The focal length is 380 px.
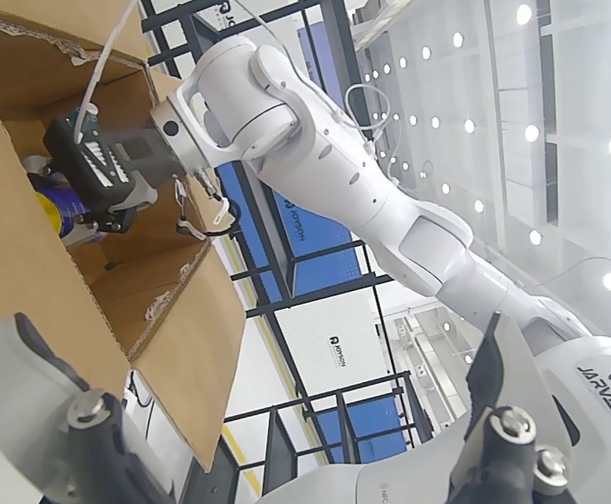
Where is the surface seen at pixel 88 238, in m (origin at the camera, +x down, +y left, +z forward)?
(-0.014, 0.222, 0.386)

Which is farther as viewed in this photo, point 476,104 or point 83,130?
point 476,104

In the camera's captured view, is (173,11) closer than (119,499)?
No

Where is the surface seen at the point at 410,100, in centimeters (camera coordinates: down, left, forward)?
(-264.5, -184.5, 688.6)

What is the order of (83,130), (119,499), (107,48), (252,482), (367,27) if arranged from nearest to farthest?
(119,499) < (83,130) < (107,48) < (252,482) < (367,27)

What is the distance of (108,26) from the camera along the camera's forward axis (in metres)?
0.38

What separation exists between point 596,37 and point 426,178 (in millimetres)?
3124

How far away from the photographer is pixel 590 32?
4381 millimetres

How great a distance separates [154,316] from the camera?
326mm

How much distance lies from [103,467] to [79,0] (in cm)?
39.3

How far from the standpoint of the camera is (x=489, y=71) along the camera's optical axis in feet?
17.98

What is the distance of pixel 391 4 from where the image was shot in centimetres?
581.1

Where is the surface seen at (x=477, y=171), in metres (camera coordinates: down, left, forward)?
(-1.288, -2.771, 6.183)

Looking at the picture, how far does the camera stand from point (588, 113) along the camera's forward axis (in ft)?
15.18

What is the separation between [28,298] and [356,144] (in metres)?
0.35

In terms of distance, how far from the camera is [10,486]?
0.29 m

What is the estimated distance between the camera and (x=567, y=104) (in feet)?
15.92

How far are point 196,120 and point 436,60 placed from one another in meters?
6.91

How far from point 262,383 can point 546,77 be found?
5.15 m

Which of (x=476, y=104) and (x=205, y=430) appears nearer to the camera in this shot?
(x=205, y=430)

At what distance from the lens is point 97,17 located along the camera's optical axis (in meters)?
0.36

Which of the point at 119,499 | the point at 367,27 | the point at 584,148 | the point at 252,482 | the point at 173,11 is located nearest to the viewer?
the point at 119,499

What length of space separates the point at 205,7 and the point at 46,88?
595 mm
